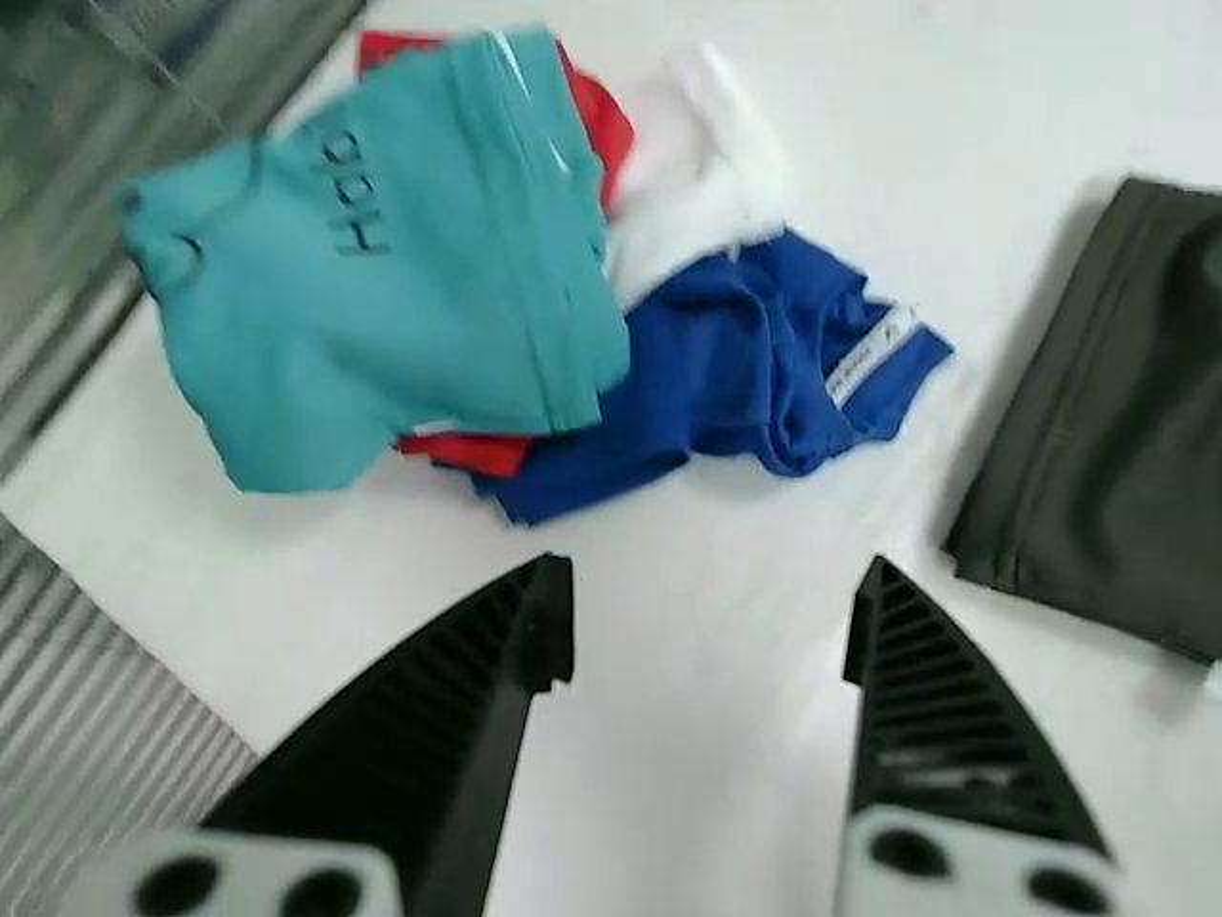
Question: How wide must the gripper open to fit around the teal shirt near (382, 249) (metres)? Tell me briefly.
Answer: To fit around the teal shirt near (382, 249), the fingers should spread 0.163 m.

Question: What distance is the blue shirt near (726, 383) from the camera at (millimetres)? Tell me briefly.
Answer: The camera is separated from the blue shirt near (726, 383) by 316 mm.

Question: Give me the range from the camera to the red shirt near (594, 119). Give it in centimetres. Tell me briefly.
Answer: The depth of the red shirt near (594, 119) is 35.9 cm.

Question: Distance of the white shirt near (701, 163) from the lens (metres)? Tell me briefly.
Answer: From the lens, the white shirt near (701, 163) is about 0.354 m away.

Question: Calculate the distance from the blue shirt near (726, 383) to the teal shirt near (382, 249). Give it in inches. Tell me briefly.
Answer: From the blue shirt near (726, 383) to the teal shirt near (382, 249) it is 5.2 in.

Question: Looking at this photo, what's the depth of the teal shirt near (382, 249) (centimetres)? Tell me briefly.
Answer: From the viewpoint of this photo, the teal shirt near (382, 249) is 30.6 cm away.

